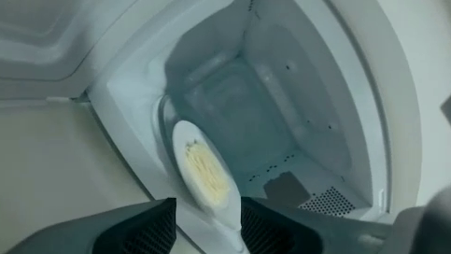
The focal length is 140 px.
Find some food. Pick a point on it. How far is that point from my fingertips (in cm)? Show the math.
Where the fingertips would meet: at (222, 195), depth ≈ 11.0 cm
Food: at (206, 170), depth ≈ 17.4 cm
Forward = object depth − fingertip depth = 17.4 − 11.0 = 6.4 cm
Right of the fingertips ≈ -1.6 cm
Down from the fingertips ≈ -0.3 cm
Total distance = √(forward² + right² + down²) = √(6.4² + (-1.6)² + (-0.3)²) = 6.6 cm
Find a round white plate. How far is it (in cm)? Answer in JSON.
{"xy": [186, 133], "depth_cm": 18.1}
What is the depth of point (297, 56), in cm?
13.4
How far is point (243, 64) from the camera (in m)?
0.331
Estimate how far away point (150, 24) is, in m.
0.094
